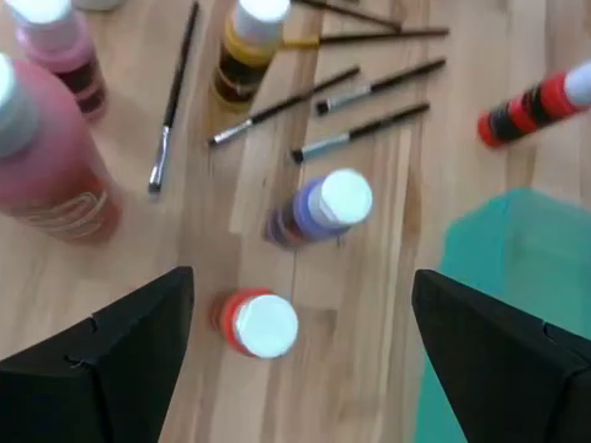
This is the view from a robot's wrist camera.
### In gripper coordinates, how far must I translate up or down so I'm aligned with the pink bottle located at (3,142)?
3.9 centimeters up

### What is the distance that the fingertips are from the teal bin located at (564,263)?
About 34.2 centimeters

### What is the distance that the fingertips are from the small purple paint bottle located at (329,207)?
About 9.0 centimeters

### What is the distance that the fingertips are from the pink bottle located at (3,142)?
About 9.7 centimeters

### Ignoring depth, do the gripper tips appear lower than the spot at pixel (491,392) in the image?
No

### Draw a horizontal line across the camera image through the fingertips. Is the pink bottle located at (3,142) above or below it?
Above

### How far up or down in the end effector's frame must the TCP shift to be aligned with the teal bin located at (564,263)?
9.5 centimeters down

